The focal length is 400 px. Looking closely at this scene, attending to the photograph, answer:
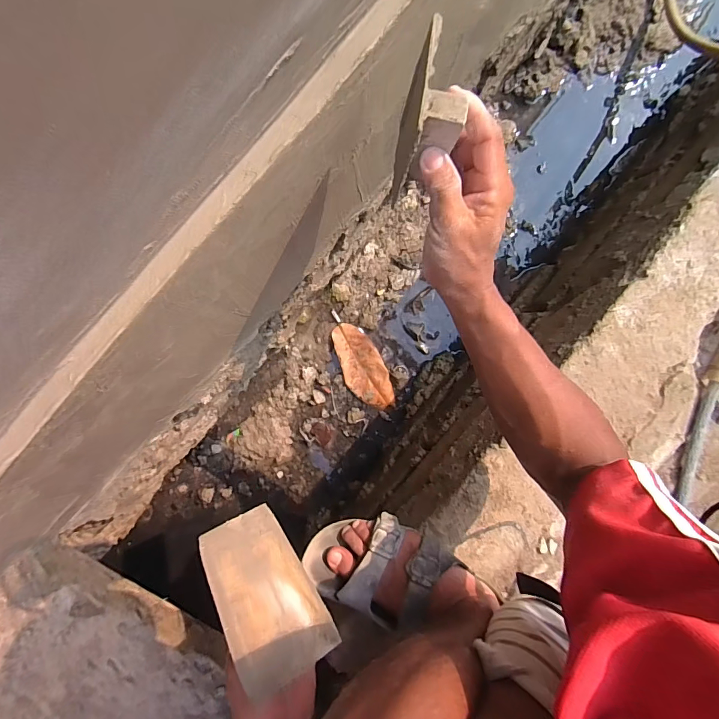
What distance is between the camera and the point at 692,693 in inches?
6.63

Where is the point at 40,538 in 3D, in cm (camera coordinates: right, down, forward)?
(-31.9, 17.8, 40.2)

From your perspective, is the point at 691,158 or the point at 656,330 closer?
the point at 656,330

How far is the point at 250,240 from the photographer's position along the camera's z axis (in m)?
0.309

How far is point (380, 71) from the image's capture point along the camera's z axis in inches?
11.18

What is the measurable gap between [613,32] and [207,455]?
4.100 feet

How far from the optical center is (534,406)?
0.352 m

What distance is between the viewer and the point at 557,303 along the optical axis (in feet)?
2.190

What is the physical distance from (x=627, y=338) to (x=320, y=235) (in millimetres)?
411

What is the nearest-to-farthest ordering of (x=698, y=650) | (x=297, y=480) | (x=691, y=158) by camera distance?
(x=698, y=650)
(x=691, y=158)
(x=297, y=480)

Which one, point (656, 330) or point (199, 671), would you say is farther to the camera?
point (656, 330)

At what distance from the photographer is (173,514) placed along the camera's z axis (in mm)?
882

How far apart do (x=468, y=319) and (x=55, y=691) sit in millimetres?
572

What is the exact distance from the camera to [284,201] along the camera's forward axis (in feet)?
1.018

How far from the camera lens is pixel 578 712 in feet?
0.628

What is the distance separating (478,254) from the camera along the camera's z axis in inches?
11.94

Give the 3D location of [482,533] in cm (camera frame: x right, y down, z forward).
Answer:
(16.0, 22.7, 52.3)

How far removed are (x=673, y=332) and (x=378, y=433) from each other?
552mm

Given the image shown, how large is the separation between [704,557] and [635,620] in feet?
0.221

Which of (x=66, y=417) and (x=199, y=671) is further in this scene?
(x=199, y=671)

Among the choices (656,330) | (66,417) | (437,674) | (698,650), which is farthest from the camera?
(656,330)

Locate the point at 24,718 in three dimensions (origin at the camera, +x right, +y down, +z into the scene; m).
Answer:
(-0.357, 0.382, 0.428)

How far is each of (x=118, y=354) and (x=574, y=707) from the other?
327 millimetres
